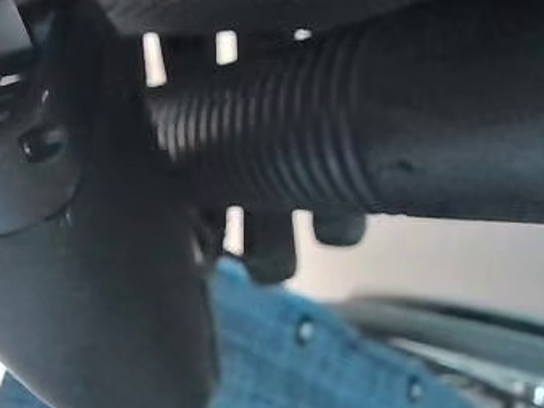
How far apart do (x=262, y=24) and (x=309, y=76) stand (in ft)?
0.047

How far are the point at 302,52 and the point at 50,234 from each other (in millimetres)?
45

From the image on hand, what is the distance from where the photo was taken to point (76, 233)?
0.214ft

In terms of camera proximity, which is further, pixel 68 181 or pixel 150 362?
pixel 150 362

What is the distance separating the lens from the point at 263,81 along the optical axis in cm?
7.5

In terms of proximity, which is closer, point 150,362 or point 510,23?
point 510,23

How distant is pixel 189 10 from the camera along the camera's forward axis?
0.073 metres

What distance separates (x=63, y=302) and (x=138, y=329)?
0.015 m

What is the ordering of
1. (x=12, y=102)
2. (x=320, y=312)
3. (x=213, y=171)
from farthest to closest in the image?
(x=320, y=312) → (x=213, y=171) → (x=12, y=102)

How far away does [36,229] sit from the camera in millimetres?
62

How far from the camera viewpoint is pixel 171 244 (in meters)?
0.081

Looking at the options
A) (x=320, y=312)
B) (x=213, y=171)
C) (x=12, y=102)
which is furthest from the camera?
(x=320, y=312)

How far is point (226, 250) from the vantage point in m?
0.145

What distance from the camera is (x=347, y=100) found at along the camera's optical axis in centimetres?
6.8

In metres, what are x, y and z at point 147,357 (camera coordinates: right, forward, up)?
(-0.023, 0.088, -0.028)

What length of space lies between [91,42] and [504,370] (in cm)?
43.1

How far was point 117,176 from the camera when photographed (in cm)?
6.8

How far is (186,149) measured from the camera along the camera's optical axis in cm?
8.1

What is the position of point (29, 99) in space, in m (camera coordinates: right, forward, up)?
(-0.030, 0.056, 0.013)

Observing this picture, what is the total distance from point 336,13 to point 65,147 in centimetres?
4.3

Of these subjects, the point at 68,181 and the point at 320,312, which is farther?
the point at 320,312

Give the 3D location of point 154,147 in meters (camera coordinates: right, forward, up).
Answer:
(-0.019, 0.076, 0.009)
